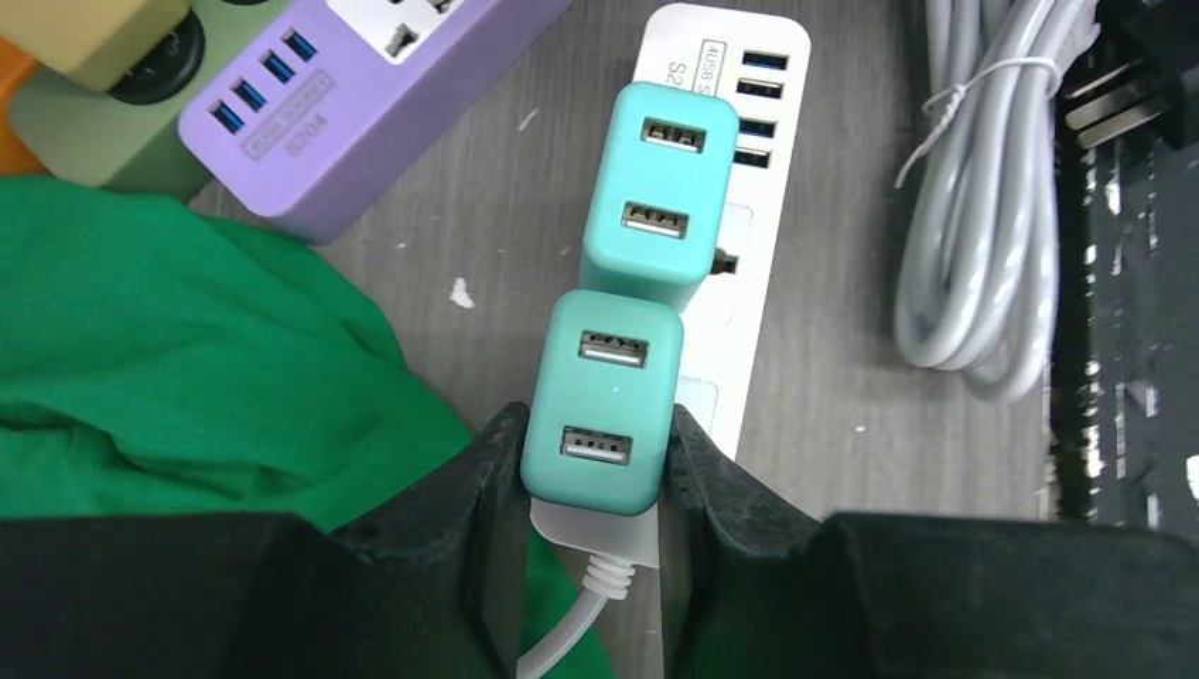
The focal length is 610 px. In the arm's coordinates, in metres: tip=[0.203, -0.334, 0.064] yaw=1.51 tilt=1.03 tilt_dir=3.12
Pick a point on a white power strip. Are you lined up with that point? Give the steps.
White power strip: pixel (702, 41)
Going straight down, the gripper lands at: (603, 422)
Gap right in the picture ≈ 0.032 m
Gap up in the picture ≈ 0.106 m
Picture right, in the arm's axes = (cos(yaw), sin(yaw)) = (cos(1.51), sin(1.51)) = (0.061, 0.998)
Picture up, in the arm's axes = (-sin(yaw), cos(yaw)) = (-0.998, 0.061)
Move = gap right × picture right + gap up × picture up = 0.032 × (0.061, 0.998) + 0.106 × (-0.998, 0.061) = (-0.104, 0.038) m
Goal = tip + move = (0.203, -0.334) + (-0.104, 0.038) = (0.099, -0.296) m
Distance to move = √((-0.104)² + 0.038²) = 0.111 m
Lined up (within 0.02 m)? 0.111 ≥ 0.02, so no
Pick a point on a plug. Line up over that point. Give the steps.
Plug: pixel (593, 460)
Going straight down, the gripper lands at: (603, 422)
Gap right in the picture ≈ 0.004 m
Gap up in the picture ≈ -0.010 m
Picture right, in the arm's axes = (cos(yaw), sin(yaw)) = (cos(1.51), sin(1.51)) = (0.061, 0.998)
Picture up, in the arm's axes = (-sin(yaw), cos(yaw)) = (-0.998, 0.061)
Move = gap right × picture right + gap up × picture up = 0.004 × (0.061, 0.998) + (-0.010) × (-0.998, 0.061) = (0.010, 0.003) m
Goal = tip + move = (0.203, -0.334) + (0.010, 0.003) = (0.213, -0.331) m
Distance to move = √(0.010² + 0.003²) = 0.010 m
Lined up already (within 0.02 m)? 0.010 < 0.02, so yes
